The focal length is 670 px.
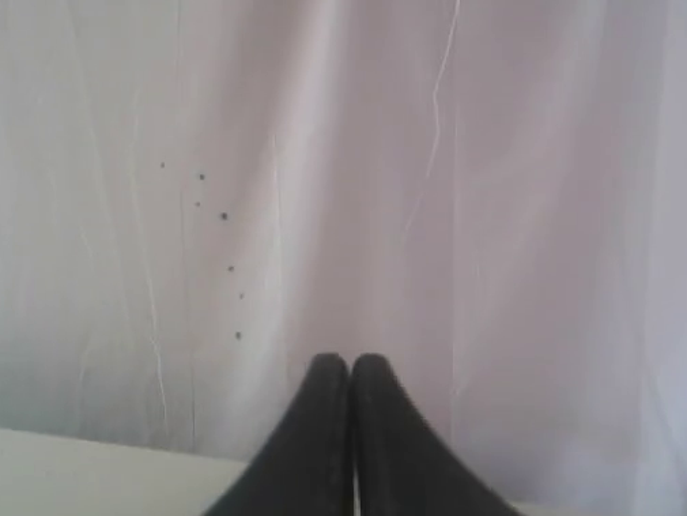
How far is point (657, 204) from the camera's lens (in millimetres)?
810

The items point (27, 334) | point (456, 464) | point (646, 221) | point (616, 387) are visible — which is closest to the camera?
point (456, 464)

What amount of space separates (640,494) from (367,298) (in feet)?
1.506

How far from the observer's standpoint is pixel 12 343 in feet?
3.722

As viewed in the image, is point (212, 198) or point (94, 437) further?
point (94, 437)

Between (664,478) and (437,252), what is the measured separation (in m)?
0.435

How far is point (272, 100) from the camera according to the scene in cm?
87.3

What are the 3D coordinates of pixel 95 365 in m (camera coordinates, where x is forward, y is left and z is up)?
(1.108, 0.405, -0.175)

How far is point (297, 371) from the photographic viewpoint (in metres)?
1.015

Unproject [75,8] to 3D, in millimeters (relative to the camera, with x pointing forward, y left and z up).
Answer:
(889, 360, 335)

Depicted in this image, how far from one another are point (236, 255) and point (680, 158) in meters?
0.590

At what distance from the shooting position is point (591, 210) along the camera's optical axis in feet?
2.725

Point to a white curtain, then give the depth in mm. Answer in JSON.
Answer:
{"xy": [449, 135], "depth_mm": 835}

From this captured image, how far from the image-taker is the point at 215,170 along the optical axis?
930 mm

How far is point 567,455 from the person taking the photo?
959 mm

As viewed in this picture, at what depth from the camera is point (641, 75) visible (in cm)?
75.9

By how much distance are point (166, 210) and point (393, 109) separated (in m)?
0.367

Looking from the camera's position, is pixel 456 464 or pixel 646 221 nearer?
pixel 456 464
